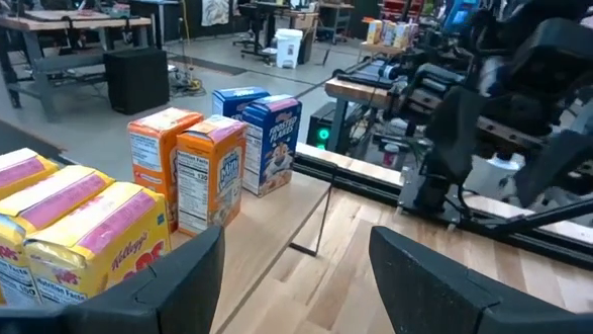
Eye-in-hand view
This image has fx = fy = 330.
[request] Identify whether the orange box at (212, 141) is left or right of the gripper in the image.
[reply] Left!
[request] What's the distance from my viewpoint to the yellow box at (23, 213) in mm? No need to be exact.
[reply] Somewhere near 183 mm.
[request] What is the depth value of the orange box at (212, 141) in mm? No need to be exact.
[reply] About 302 mm.
[request] What movement along the gripper's own three axes takes its tips to the blue box at (273, 112) in mm? No need to be exact.
[reply] Approximately 10 mm left, 2 mm up and 306 mm forward.
[request] For the yellow box at (23, 213), what's the left/right correction for the gripper in mm? No need to be exact.
[reply] It comes to 151 mm left.
